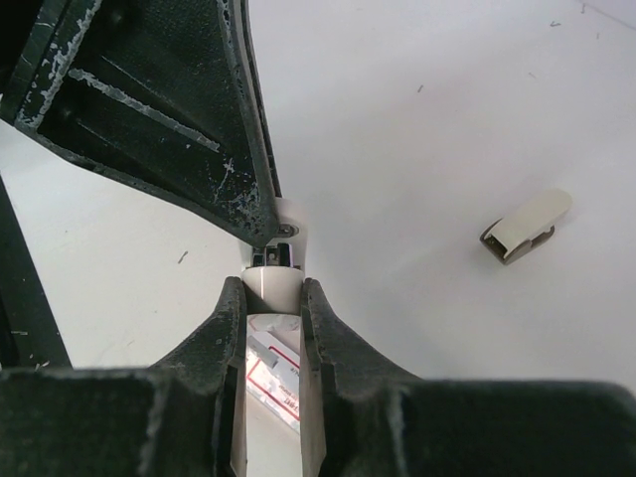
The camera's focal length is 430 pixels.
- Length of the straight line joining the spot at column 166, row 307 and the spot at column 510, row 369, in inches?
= 9.5
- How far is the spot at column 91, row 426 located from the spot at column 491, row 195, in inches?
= 15.4
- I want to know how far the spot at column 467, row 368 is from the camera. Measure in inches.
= 11.6
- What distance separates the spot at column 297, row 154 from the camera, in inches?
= 15.6
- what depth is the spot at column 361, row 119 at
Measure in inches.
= 16.8
